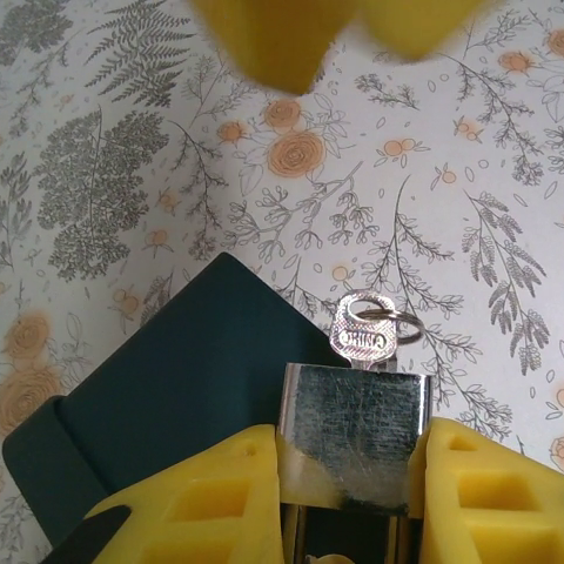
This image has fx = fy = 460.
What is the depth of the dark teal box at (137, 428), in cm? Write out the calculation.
Actual size: about 8.2 cm
Opposite edges: (35, 514), (288, 304)
Size in the image = sqrt((288 - 35)^2 + (514 - 304)^2) = 329 px
Depth = focal length * actual size / size in the image = 460 * 8.2 / 329 = 11.5 cm
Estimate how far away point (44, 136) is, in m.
0.359
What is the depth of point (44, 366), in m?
0.268
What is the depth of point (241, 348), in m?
0.112
